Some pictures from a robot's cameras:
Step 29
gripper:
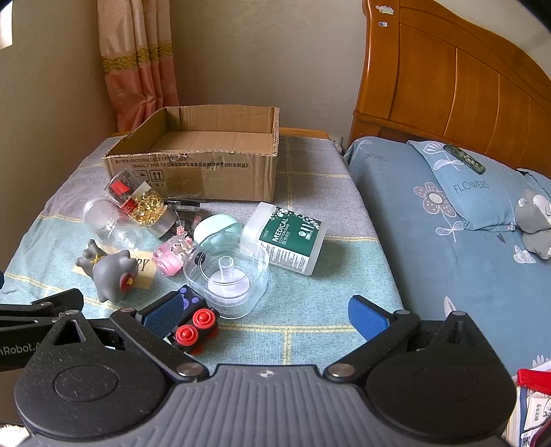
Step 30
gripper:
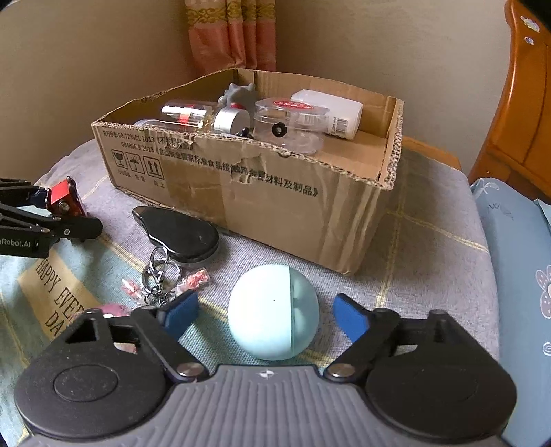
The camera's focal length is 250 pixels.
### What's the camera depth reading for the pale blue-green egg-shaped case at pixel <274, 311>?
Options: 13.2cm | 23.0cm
13.2cm

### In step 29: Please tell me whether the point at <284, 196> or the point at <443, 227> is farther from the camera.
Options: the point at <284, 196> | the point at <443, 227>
the point at <443, 227>

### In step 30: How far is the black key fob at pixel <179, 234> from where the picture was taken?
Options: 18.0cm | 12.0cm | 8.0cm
18.0cm

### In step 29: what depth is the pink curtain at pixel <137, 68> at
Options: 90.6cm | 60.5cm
60.5cm

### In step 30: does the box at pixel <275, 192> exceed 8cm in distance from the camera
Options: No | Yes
Yes

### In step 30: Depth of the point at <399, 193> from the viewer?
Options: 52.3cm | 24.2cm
24.2cm

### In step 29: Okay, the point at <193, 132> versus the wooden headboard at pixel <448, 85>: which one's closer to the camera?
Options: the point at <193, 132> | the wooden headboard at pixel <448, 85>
the point at <193, 132>

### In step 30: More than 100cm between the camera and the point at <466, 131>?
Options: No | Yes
No

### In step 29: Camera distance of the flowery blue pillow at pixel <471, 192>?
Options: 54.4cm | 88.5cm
54.4cm

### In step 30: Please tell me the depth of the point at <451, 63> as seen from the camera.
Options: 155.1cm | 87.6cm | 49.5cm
49.5cm

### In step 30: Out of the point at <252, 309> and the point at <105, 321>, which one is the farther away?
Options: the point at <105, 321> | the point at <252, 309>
the point at <252, 309>

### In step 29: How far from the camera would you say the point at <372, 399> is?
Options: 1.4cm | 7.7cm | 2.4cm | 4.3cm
4.3cm

